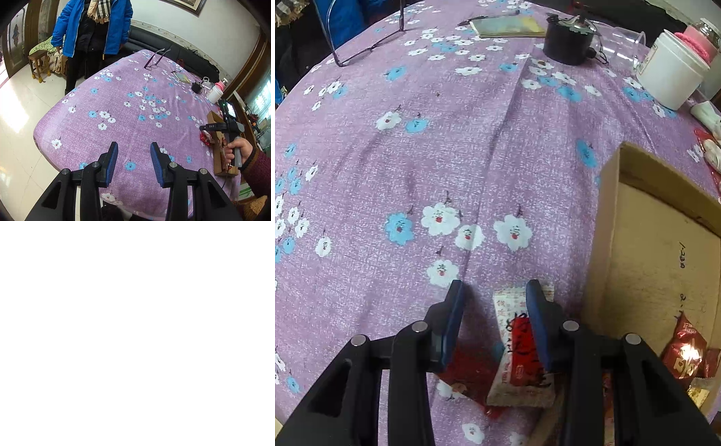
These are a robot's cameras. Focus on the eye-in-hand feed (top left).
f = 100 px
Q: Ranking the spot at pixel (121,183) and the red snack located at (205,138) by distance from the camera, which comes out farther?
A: the red snack located at (205,138)
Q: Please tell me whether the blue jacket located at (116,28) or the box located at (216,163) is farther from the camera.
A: the blue jacket
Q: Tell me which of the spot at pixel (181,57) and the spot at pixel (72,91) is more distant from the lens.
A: the spot at pixel (181,57)
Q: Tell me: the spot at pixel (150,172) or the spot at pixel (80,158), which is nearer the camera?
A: the spot at pixel (80,158)
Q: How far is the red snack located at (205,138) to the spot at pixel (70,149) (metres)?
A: 0.427 m
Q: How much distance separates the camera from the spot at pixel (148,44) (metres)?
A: 1.312 m
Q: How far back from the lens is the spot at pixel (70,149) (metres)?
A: 0.180 m
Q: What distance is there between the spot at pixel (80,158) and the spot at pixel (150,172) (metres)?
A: 0.156 m
